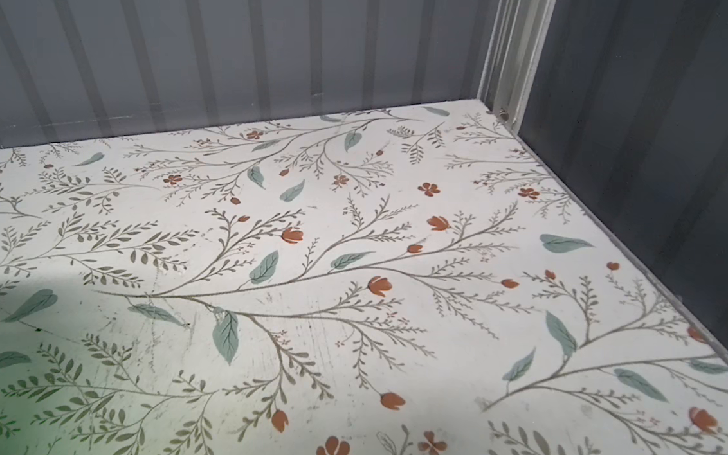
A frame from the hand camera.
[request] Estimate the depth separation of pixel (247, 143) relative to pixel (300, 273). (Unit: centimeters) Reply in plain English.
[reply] Around 12.0 cm, I think.
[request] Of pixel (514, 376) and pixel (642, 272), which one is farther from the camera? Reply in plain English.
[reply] Pixel (642, 272), it's more distant.
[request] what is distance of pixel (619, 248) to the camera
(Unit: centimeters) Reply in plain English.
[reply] The depth is 31.3 cm.
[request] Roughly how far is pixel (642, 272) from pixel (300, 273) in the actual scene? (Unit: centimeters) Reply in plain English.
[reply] Looks like 21.5 cm.
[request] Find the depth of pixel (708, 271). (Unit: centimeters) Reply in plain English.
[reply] Around 30.6 cm.
